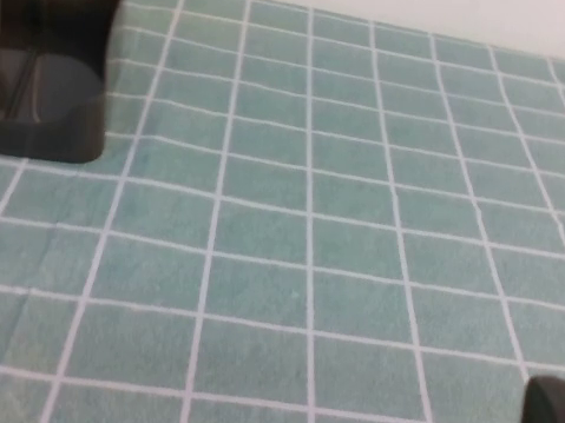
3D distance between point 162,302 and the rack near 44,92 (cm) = 16.5
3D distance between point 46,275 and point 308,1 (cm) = 34.4
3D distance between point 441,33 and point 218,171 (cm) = 27.9
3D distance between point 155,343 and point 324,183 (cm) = 14.5
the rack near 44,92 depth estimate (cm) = 40.0
